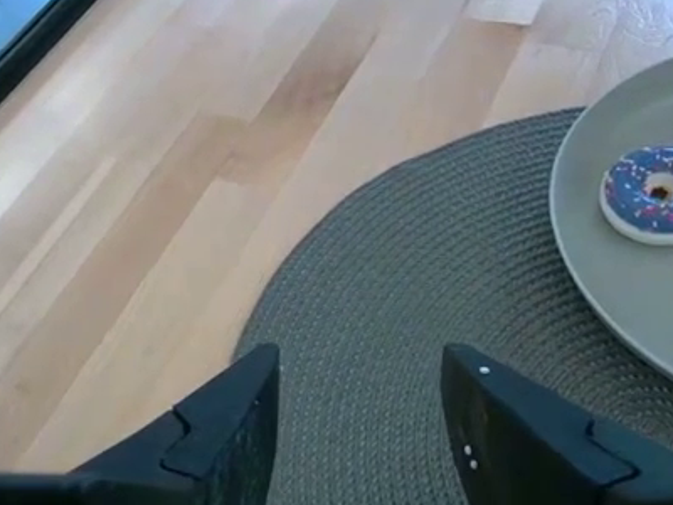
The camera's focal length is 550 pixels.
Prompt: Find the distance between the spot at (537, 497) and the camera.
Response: 6.6 cm

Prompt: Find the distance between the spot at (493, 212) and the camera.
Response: 29.4 cm

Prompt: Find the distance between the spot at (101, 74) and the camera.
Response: 44.2 cm

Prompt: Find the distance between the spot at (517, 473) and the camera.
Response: 7.1 cm

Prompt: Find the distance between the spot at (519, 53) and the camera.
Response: 36.2 cm

